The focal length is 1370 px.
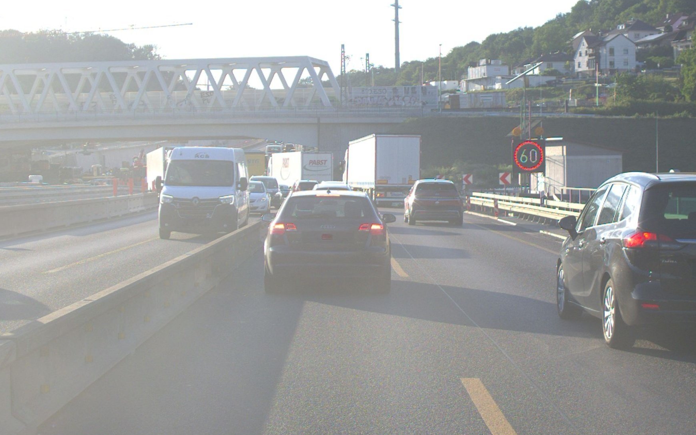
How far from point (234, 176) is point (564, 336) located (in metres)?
25.1

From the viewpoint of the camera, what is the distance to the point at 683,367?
1166 cm

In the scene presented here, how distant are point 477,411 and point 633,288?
370 centimetres

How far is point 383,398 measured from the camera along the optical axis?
996 centimetres

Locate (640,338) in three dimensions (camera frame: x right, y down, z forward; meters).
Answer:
(2.50, 1.03, 11.74)

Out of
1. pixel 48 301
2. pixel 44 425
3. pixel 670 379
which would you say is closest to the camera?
pixel 44 425

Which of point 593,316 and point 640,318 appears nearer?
point 640,318

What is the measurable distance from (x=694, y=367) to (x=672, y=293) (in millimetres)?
692

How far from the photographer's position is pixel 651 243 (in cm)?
1146

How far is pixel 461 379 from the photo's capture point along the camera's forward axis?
426 inches

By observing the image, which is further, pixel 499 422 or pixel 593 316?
pixel 593 316

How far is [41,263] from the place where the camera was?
24.8 meters

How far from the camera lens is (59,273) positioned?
22570mm

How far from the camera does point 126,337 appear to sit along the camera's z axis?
11.5 metres

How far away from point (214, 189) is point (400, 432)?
2823 centimetres

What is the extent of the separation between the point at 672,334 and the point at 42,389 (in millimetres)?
5401

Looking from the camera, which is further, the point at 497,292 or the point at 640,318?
the point at 497,292

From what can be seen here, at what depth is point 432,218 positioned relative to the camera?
47.2 meters

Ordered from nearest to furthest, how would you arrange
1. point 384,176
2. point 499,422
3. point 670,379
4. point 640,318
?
point 499,422, point 670,379, point 640,318, point 384,176

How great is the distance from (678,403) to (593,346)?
3359 millimetres

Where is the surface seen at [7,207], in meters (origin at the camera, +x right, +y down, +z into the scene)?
(-10.02, -0.29, 40.53)

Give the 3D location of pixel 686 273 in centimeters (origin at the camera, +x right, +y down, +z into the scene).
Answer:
(279, 46, 1131)

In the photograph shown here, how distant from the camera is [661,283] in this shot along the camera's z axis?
37.4 feet
